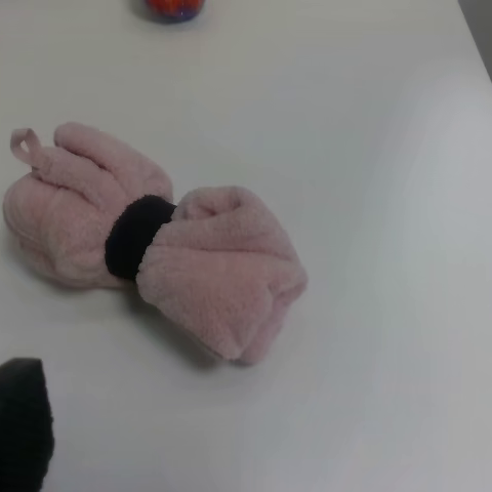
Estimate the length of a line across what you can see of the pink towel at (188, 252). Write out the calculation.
True span: about 17.3 cm
Opposite edges: (26, 176), (292, 301)
Span in pixels = sqrt((292 - 26)^2 + (301 - 176)^2) = 294 px
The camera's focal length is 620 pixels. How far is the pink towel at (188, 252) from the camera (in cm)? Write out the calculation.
Distance from the camera = focal length * true span / span in pixels = 620 * 17.3 / 294 = 36.5 cm
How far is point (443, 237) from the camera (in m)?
0.43
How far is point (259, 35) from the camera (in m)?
0.57
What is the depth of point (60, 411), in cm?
35.7
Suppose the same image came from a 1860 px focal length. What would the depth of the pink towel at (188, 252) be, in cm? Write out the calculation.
Distance from the camera = focal length * true span / span in pixels = 1860 * 17.3 / 294 = 109.4 cm
